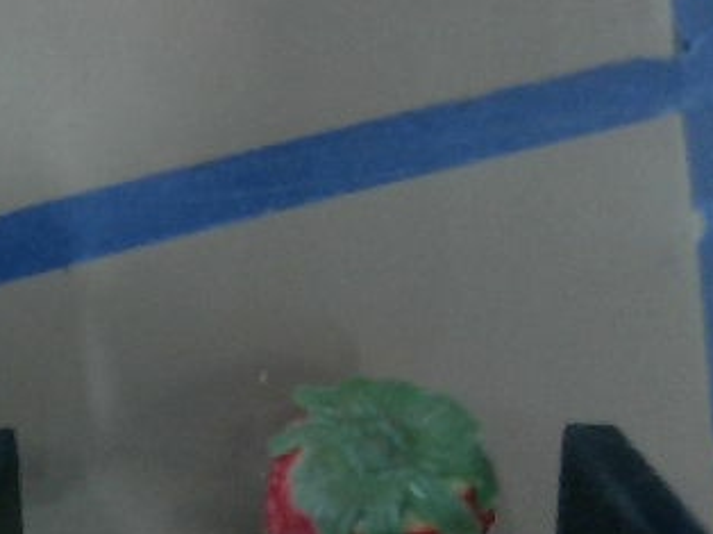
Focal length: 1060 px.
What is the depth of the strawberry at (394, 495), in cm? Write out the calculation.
Real size: about 3.0 cm
Endpoints: (269, 484), (493, 504)
Size in the image = sqrt((493 - 269)^2 + (504 - 484)^2) = 225 px
Depth = focal length * real size / size in the image = 1060 * 3.0 / 225 = 14.1 cm
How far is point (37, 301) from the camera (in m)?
0.152
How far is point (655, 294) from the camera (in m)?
0.167
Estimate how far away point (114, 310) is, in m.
0.154
